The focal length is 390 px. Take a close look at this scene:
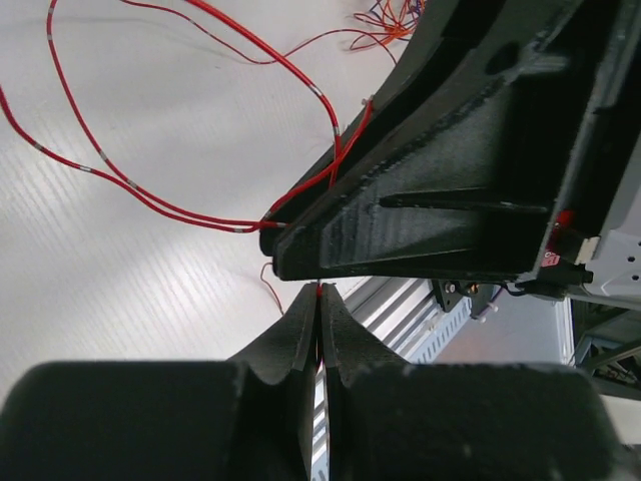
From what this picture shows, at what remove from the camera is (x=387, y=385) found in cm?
3.1

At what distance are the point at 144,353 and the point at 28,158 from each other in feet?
0.457

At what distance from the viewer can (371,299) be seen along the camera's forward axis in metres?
0.413

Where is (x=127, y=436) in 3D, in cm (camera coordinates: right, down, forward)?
(-1.3, 1.4, 3.0)

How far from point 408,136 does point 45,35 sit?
22.3 cm

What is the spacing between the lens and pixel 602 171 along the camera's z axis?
112 millimetres

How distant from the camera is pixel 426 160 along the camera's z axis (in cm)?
10.6

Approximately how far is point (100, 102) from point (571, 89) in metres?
0.244

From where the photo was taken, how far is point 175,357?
0.285 metres

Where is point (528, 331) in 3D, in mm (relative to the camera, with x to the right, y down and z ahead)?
(407, 142, 702)

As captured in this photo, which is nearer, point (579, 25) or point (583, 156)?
point (579, 25)

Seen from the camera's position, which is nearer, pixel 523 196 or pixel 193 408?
pixel 193 408

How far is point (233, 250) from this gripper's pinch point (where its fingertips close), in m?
0.167

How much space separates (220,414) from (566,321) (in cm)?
99.0

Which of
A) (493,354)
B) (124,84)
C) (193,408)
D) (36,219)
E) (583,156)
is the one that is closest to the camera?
(193,408)

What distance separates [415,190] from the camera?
111 mm

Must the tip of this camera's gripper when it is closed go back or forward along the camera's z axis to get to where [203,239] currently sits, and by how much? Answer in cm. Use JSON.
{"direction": "forward", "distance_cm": 14.0}

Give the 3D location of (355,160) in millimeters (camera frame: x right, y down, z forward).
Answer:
(15, -30, 126)

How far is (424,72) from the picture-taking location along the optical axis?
0.123 metres

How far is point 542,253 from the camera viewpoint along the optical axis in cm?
11.4

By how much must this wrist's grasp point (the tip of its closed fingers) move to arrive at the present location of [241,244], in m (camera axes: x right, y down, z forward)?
(-0.050, -0.024, 0.160)

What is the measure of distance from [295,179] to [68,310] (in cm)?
19.1

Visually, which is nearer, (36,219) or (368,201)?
(368,201)

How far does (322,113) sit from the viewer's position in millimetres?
345

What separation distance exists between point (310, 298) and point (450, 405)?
9.5 cm

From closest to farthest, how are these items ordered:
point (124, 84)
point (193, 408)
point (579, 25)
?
point (193, 408)
point (579, 25)
point (124, 84)

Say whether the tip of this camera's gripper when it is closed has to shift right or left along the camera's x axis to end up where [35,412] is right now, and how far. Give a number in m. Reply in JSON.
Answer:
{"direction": "left", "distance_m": 0.020}
